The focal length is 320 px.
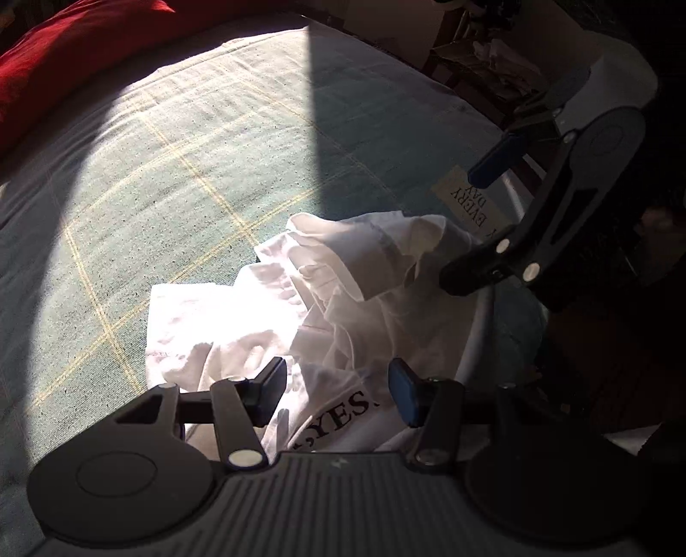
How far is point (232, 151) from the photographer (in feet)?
1.070

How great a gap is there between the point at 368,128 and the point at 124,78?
0.429m

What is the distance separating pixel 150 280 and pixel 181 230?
5.7cm

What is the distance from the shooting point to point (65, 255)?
0.799 ft

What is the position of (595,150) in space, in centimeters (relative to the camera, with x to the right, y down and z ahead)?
(8.4, -4.6, 7.1)

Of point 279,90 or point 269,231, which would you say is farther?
point 279,90

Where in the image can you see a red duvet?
(64, 52)

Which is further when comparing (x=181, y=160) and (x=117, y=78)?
(x=117, y=78)

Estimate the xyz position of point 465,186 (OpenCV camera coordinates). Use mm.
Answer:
(160, -131, 368)

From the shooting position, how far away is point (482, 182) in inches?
7.79

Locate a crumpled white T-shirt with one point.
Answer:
(352, 266)

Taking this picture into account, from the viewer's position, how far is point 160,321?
0.782 ft

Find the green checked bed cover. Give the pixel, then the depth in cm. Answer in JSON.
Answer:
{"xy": [193, 150], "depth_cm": 31.9}

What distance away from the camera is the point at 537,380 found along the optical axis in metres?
0.301

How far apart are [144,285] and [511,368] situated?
36.7 cm

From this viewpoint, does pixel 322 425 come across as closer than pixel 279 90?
Yes

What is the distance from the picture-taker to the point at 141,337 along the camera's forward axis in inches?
9.19

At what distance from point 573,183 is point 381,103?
408mm

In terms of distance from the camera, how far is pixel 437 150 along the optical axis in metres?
0.385

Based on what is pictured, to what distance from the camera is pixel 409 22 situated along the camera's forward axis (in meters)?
1.108
